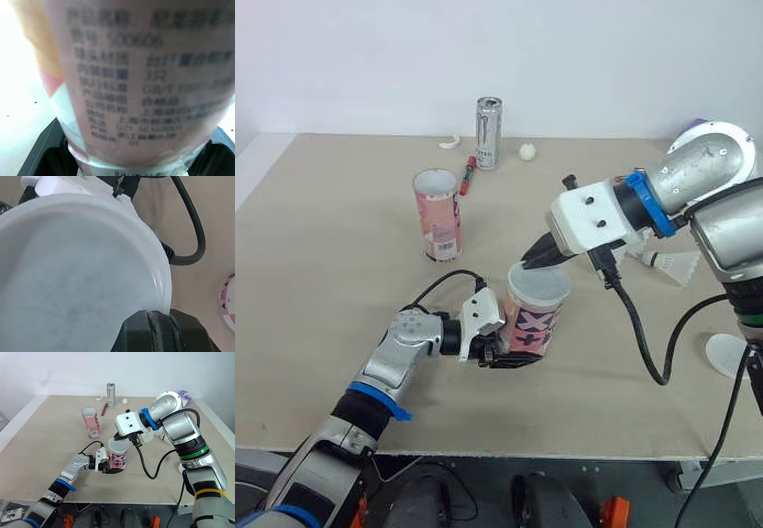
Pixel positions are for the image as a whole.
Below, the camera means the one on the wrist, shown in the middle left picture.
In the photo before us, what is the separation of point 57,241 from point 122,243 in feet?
0.07

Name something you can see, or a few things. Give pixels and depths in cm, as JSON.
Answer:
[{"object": "lid", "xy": [36, 328], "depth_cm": 9.9}]

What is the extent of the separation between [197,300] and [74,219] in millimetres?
219

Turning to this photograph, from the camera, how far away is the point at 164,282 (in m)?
0.10

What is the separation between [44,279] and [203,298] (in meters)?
0.22

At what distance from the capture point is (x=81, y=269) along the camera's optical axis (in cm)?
10.1

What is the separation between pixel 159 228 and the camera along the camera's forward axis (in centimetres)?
27.9

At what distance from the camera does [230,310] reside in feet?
0.94

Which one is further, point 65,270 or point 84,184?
point 84,184

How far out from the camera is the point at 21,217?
81 mm

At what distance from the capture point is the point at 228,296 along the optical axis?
0.947ft

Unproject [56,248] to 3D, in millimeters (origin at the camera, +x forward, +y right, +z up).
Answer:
(96, -19, 5)

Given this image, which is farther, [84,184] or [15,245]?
[84,184]

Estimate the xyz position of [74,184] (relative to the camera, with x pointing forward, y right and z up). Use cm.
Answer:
(16.3, -2.2, 4.1)

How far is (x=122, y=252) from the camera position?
0.332ft

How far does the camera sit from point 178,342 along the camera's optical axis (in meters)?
0.07
